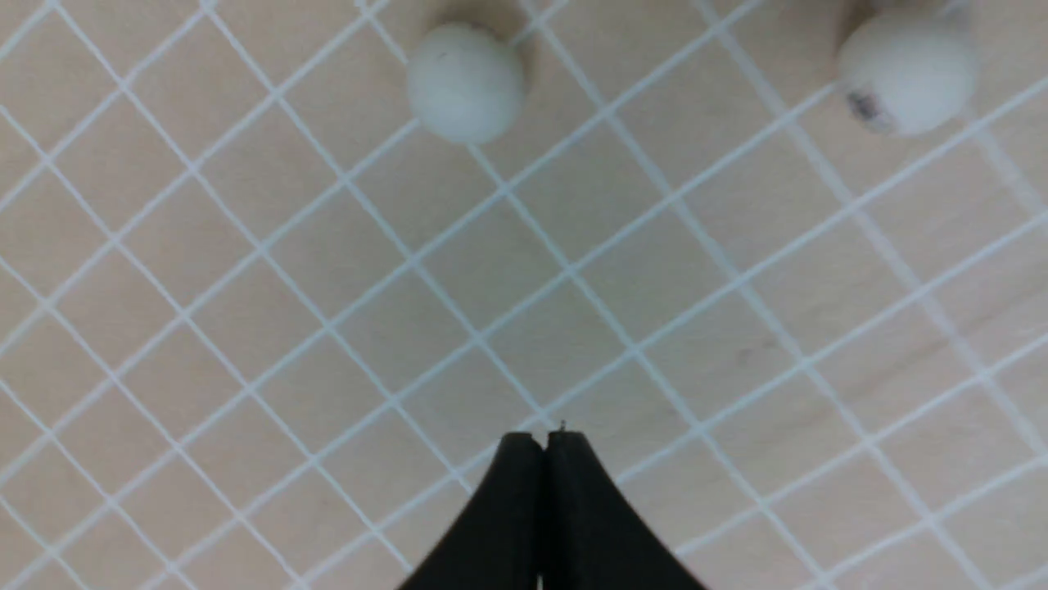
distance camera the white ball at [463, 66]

Roughly 24.9 centimetres from the viewpoint.

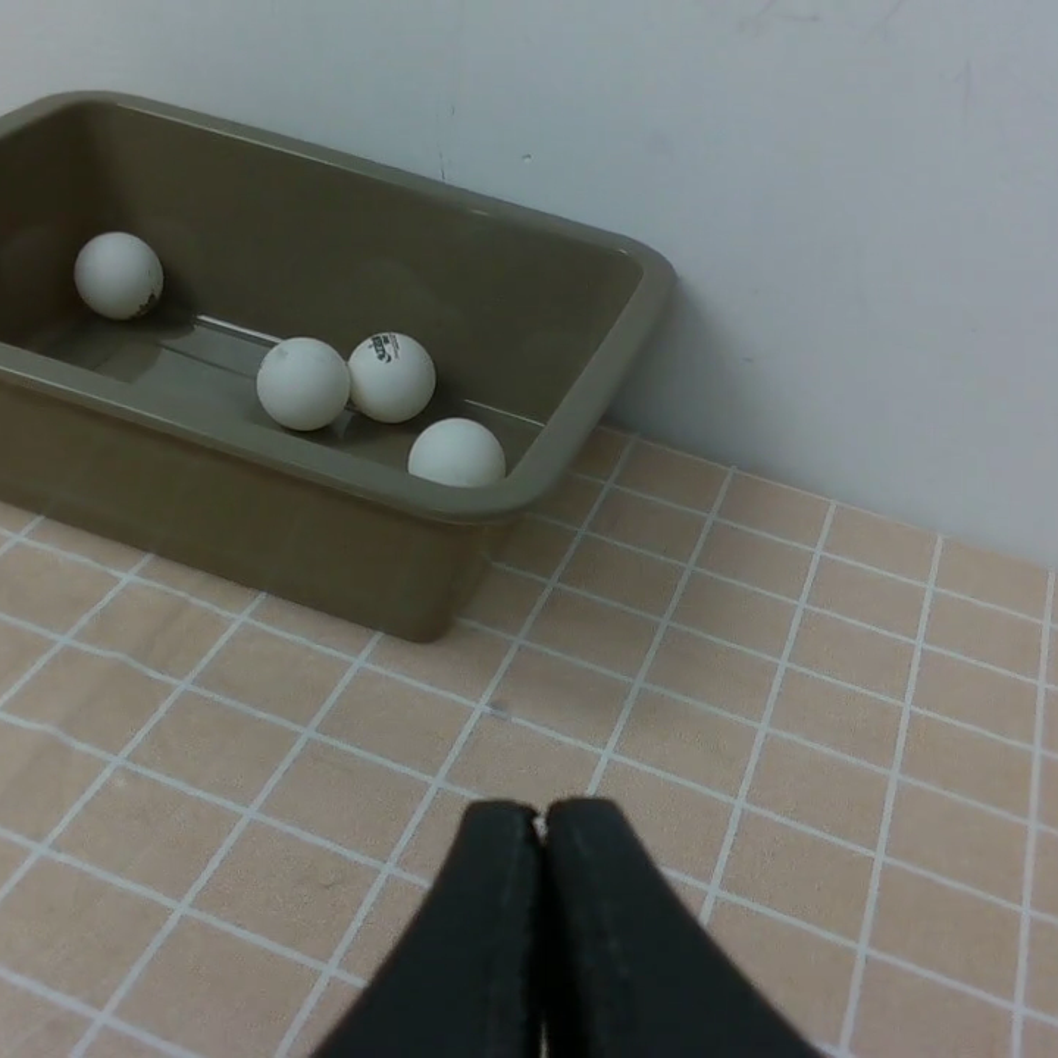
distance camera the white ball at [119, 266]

Roughly 61.4 centimetres from the viewpoint.

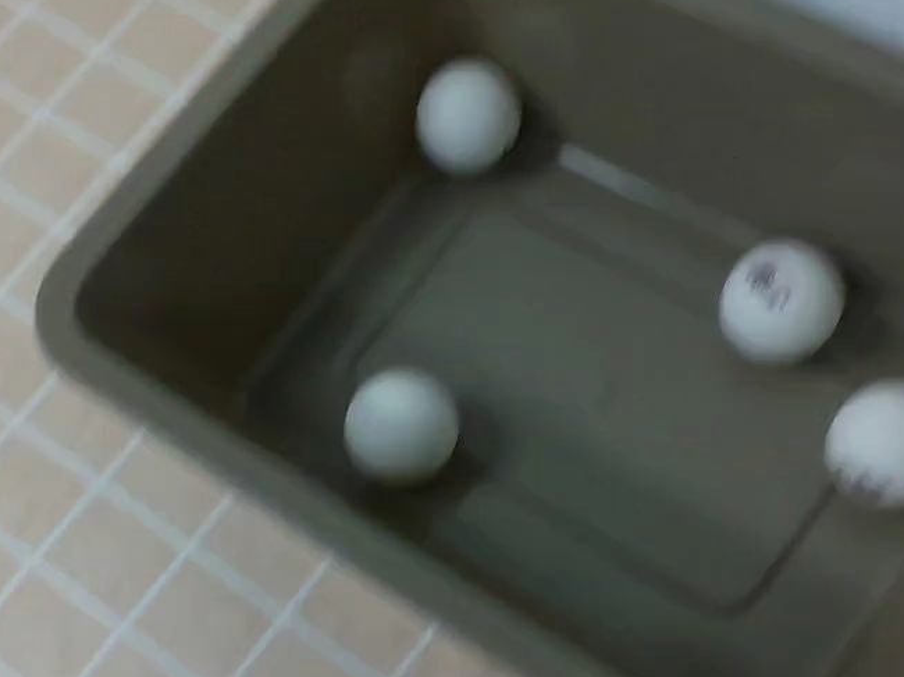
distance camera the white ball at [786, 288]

Roughly 41.7 centimetres from the viewpoint.

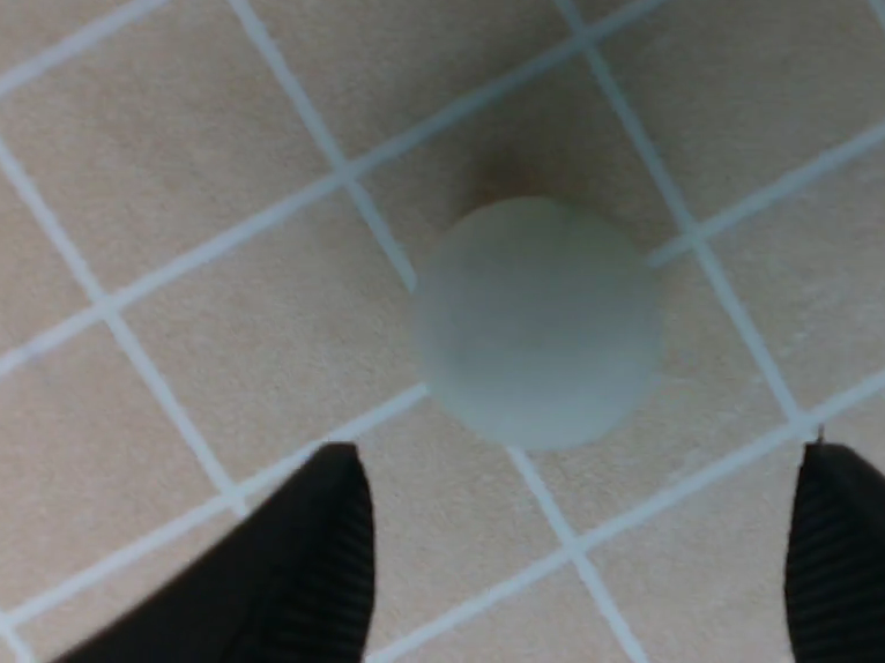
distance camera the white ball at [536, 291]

Roughly 16.1 centimetres from the viewpoint.

